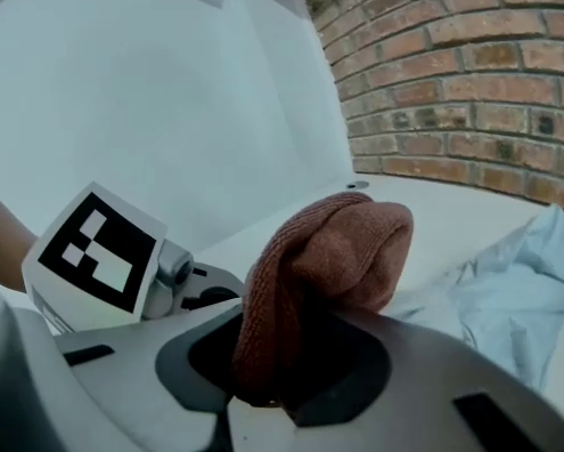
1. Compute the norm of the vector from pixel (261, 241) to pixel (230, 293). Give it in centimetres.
My estimate is 22cm.
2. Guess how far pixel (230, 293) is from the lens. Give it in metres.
It's about 0.15m away.
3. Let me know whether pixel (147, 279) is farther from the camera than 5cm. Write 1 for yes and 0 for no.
1
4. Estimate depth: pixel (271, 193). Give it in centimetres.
It's 48cm away.
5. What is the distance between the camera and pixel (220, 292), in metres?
0.15m, roughly.
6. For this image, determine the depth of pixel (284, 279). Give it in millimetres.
The depth is 82mm.
